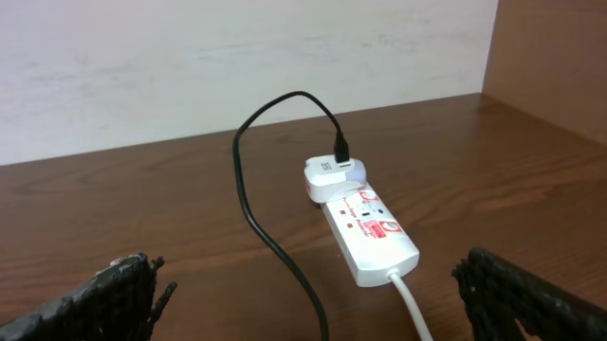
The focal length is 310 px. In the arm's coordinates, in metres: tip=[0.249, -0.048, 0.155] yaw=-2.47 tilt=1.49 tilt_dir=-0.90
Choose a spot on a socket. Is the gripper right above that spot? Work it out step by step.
Socket: pixel (370, 232)
Where the gripper would land: below the image
Error right in the image ≈ 0.057 m
Error up in the image ≈ 0.172 m
Image right, in the arm's axes = (cos(yaw), sin(yaw)) = (cos(-2.47), sin(-2.47)) = (-0.783, -0.622)
Image up, in the arm's axes = (-sin(yaw), cos(yaw)) = (0.622, -0.783)
Move = error right · image right + error up · image up = 0.057 · (-0.783, -0.622) + 0.172 · (0.622, -0.783) = (0.062, -0.170) m
Target = tip + move = (0.249, -0.048) + (0.062, -0.170) = (0.311, -0.218) m
Distance to move = √(0.062² + (-0.170)²) = 0.181 m
Lined up (within 0.02 m)? 0.181 ≥ 0.02, so no
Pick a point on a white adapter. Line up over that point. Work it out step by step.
White adapter: pixel (327, 174)
Where the gripper would land: below the image
Error right in the image ≈ 0.020 m
Error up in the image ≈ 0.234 m
Image right, in the arm's axes = (cos(yaw), sin(yaw)) = (cos(-2.47), sin(-2.47)) = (-0.783, -0.622)
Image up, in the arm's axes = (-sin(yaw), cos(yaw)) = (0.622, -0.783)
Move = error right · image right + error up · image up = 0.020 · (-0.783, -0.622) + 0.234 · (0.622, -0.783) = (0.130, -0.196) m
Target = tip + move = (0.249, -0.048) + (0.130, -0.196) = (0.379, -0.244) m
Distance to move = √(0.130² + (-0.196)²) = 0.235 m
Already lined up (within 0.02 m)? 0.235 ≥ 0.02, so no
